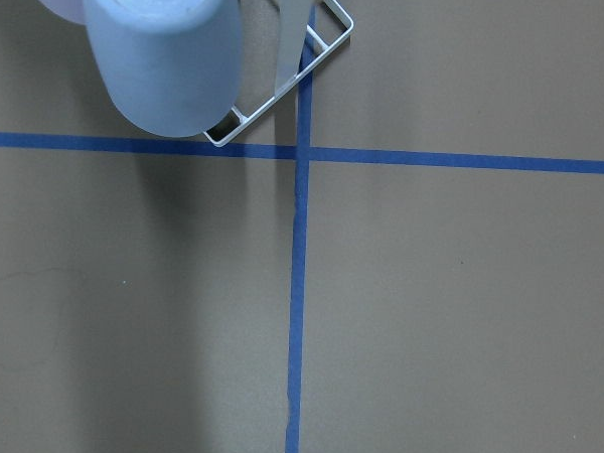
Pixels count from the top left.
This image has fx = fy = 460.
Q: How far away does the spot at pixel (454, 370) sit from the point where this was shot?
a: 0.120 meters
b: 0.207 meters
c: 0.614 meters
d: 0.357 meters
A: d: 0.357 meters
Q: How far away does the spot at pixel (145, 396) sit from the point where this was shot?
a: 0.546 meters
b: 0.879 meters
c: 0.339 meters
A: c: 0.339 meters
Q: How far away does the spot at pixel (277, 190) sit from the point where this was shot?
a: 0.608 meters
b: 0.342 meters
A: b: 0.342 meters
